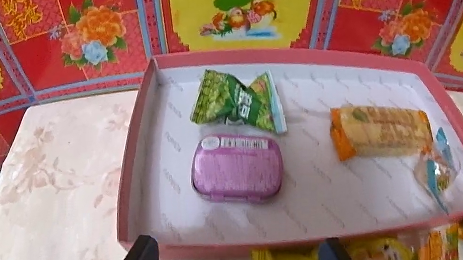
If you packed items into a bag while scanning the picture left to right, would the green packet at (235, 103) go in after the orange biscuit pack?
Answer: No
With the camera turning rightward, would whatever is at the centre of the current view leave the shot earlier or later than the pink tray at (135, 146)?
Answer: Later
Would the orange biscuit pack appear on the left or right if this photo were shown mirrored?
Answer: Left
